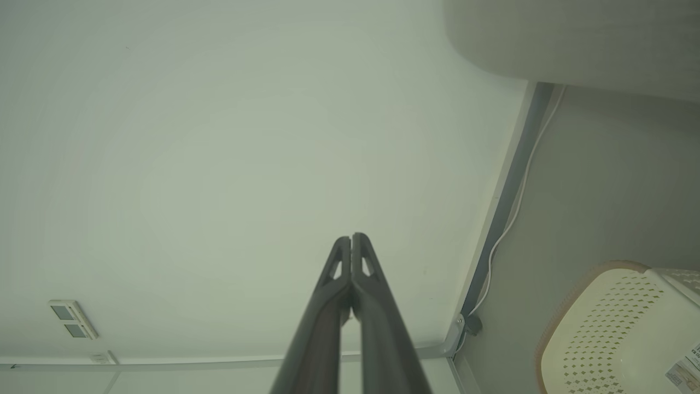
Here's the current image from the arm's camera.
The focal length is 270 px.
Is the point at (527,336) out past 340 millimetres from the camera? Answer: yep
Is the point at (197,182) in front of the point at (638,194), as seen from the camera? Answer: nope
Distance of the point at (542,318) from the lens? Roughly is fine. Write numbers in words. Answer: six hundred thirty-two millimetres
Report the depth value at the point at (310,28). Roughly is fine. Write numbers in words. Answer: five hundred twenty millimetres
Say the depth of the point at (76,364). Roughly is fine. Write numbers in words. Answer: nine hundred twenty-three millimetres
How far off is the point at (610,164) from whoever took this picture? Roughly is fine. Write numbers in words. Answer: four hundred seventy-four millimetres
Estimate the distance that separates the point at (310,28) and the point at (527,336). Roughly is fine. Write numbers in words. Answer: eight hundred eighty-three millimetres
